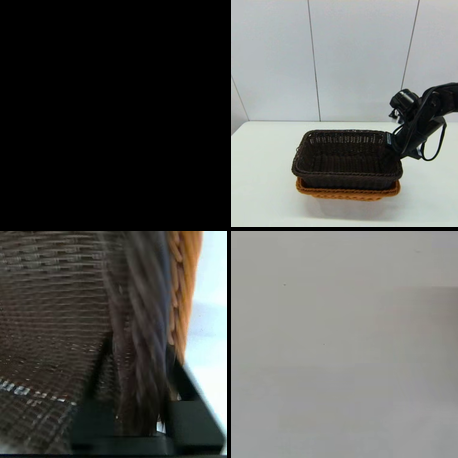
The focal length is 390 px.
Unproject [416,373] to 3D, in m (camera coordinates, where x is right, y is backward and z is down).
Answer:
(0.073, -0.402, 0.030)

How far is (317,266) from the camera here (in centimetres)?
56.1

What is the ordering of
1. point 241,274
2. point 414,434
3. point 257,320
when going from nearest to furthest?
1. point 414,434
2. point 257,320
3. point 241,274

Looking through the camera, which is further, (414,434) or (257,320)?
(257,320)

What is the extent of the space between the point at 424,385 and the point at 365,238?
0.327 m

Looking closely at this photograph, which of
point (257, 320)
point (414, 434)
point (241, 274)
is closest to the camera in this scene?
point (414, 434)

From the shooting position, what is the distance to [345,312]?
47.8cm

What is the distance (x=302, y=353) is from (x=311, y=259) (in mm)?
209

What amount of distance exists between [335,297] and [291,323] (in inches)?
3.01

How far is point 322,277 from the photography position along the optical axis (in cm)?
53.8

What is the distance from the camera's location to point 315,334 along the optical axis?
0.443 metres

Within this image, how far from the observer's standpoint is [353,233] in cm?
64.8

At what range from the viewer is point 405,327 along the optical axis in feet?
1.506

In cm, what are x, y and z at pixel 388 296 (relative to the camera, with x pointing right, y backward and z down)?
(5.5, -50.9, -6.3)

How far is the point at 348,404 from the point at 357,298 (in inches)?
7.11

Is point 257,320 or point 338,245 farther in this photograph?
point 338,245

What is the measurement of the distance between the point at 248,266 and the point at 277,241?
0.283ft

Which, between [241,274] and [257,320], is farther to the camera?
[241,274]

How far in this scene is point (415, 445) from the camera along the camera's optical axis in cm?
33.3

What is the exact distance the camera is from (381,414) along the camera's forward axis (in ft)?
1.173

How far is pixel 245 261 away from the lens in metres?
0.568

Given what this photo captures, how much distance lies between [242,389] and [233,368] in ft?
0.110

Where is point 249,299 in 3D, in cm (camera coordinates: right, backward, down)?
(-12.2, -49.2, -5.7)
